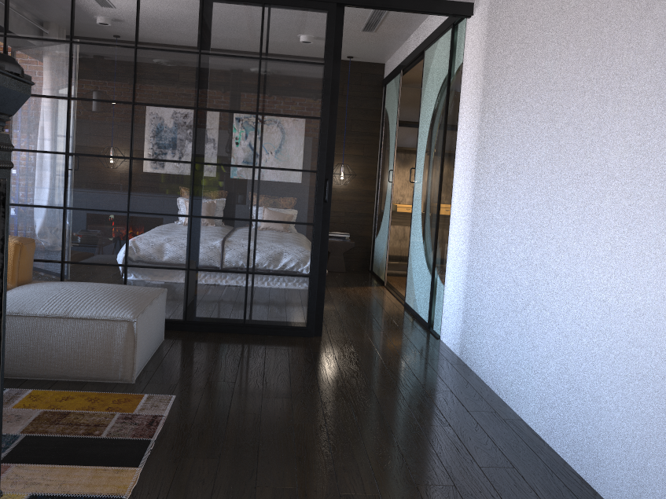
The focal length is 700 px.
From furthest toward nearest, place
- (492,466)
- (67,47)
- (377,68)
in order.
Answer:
(377,68) > (67,47) > (492,466)

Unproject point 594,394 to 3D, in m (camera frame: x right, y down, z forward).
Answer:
(1.03, 0.58, 2.76)

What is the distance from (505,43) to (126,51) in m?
2.52

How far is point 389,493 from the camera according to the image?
2557mm

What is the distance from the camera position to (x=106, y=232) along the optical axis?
486cm

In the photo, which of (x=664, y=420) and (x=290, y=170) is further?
(x=290, y=170)

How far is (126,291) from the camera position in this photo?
4.19m

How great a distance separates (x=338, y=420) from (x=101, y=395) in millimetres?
1155

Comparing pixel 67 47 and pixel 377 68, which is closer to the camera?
pixel 67 47

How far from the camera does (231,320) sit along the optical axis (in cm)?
499

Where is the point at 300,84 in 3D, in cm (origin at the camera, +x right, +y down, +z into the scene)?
(-23, -116, 487)

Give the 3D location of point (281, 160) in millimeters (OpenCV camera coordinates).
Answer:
(-360, -627, 4912)

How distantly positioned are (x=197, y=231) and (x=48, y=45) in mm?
1591

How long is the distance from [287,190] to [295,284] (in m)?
0.68

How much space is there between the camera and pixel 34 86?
4.73 metres

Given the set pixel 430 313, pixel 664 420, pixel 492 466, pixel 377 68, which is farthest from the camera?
pixel 377 68

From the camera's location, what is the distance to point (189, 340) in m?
4.69

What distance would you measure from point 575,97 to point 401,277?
577 centimetres

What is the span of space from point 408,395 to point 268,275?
161cm

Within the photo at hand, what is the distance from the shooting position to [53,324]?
3.59 m

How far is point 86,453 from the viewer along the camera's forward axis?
8.90ft

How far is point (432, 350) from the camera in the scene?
16.0 feet

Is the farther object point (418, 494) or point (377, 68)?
point (377, 68)
